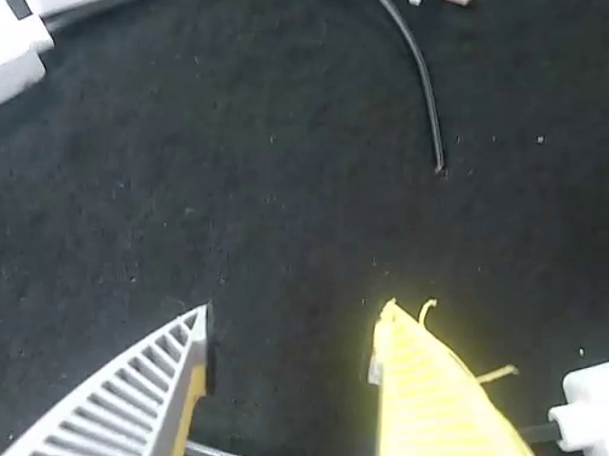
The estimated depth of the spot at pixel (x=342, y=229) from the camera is 17.8 cm.
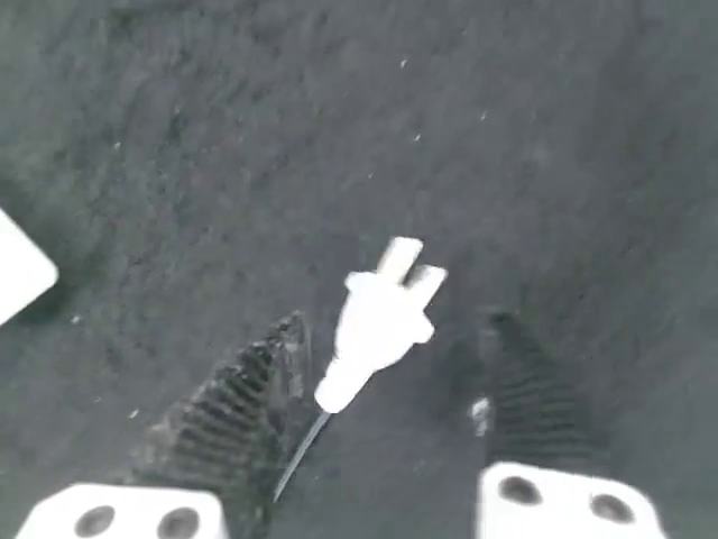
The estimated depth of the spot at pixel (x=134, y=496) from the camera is 7.4 cm.
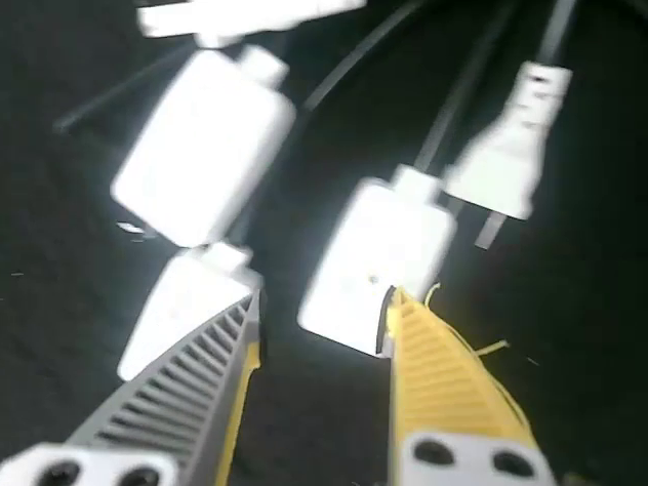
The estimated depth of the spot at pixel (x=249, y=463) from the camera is 17.5 cm.
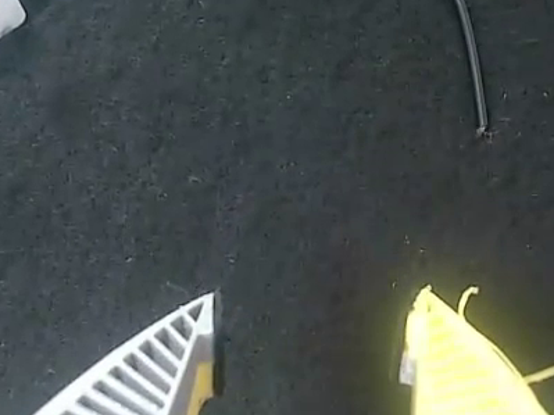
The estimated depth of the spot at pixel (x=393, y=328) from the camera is 16.5 cm.
